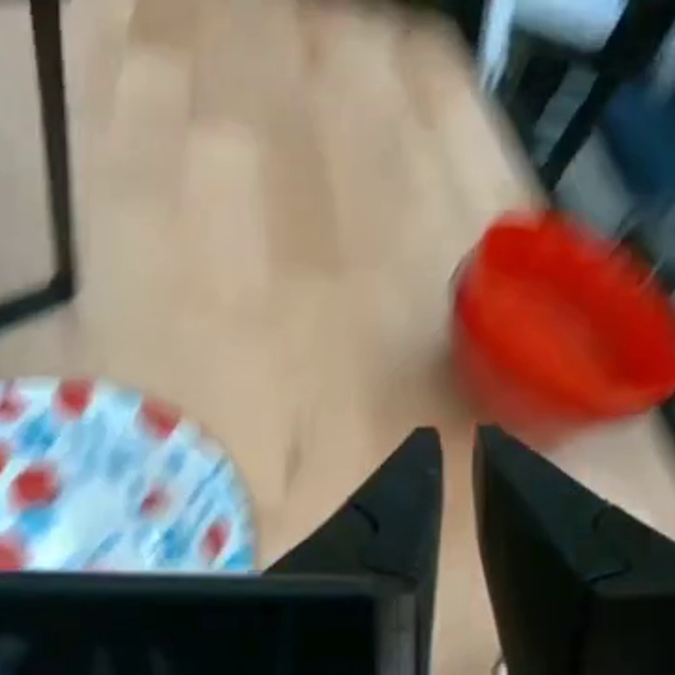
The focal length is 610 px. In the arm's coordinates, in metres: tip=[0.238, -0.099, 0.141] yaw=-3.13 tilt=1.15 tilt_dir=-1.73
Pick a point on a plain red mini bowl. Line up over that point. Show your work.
Plain red mini bowl: at (565, 319)
Going straight down, the gripper lands at: (269, 671)
Offset right in the picture ≈ 0.141 m
Offset up in the picture ≈ 0.193 m
Picture right, in the arm's axes = (cos(yaw), sin(yaw)) = (cos(-3.13), sin(-3.13)) = (-1.000, -0.012)
Picture up, in the arm's axes = (-sin(yaw), cos(yaw)) = (0.012, -1.000)
Move = offset right × picture right + offset up × picture up = 0.141 × (-1.000, -0.012) + 0.193 × (0.012, -1.000) = (-0.139, -0.195) m
Target = tip + move = (0.238, -0.099) + (-0.139, -0.195) = (0.099, -0.294) m
Distance to move = √((-0.139)² + (-0.195)²) = 0.239 m
Lined up before the move (within 0.02 m)? 0.239 ≥ 0.02, so no
